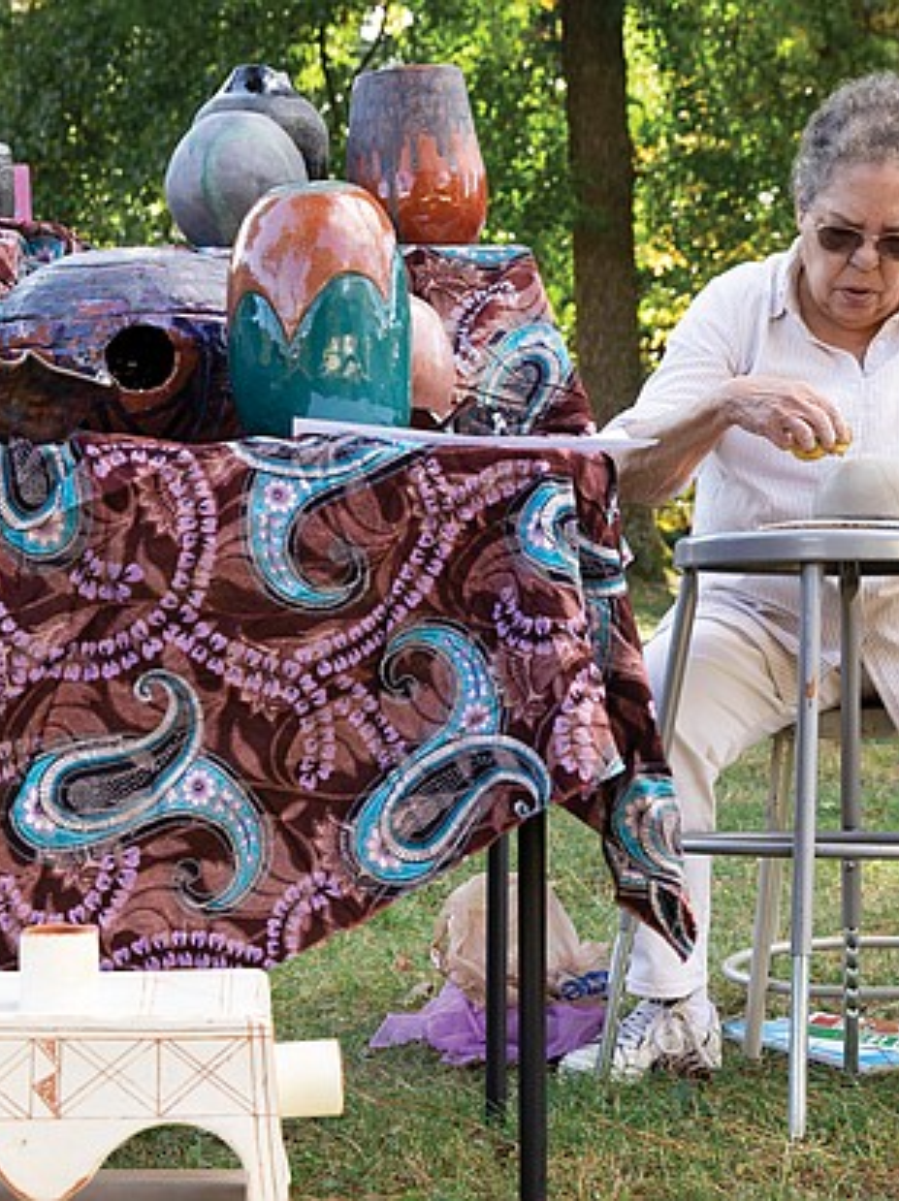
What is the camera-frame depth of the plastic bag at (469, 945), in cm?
395.7
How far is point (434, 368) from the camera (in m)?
2.838
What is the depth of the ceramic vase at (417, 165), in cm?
316.6
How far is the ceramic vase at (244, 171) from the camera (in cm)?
299.2
